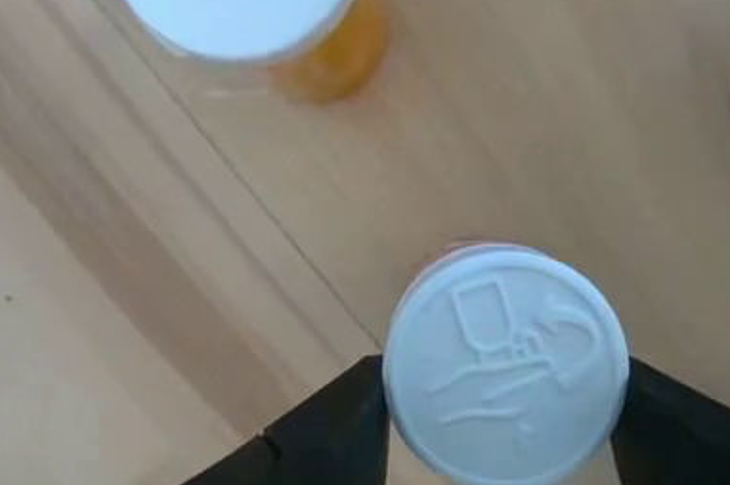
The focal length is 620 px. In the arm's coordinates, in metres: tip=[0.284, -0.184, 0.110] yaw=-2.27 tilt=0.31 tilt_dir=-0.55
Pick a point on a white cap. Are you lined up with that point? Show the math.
White cap: pixel (503, 354)
Spot straight below the gripper: (504, 378)
Error right in the picture: about -0.001 m
Error up in the picture: about 0.007 m
Picture right, in the arm's axes = (cos(yaw), sin(yaw)) = (cos(-2.27), sin(-2.27)) = (-0.644, -0.765)
Picture up, in the arm's axes = (-sin(yaw), cos(yaw)) = (0.765, -0.644)
Move = error right * picture right + error up * picture up = -0.001 * (-0.644, -0.765) + 0.007 * (0.765, -0.644) = (0.006, -0.004) m
New position = tip + move = (0.284, -0.184) + (0.006, -0.004) = (0.290, -0.188) m
Length of the move = sqrt(0.006^2 + (-0.004)^2) = 0.007 m
Lined up (within 0.02 m)? 0.007 < 0.02, so yes
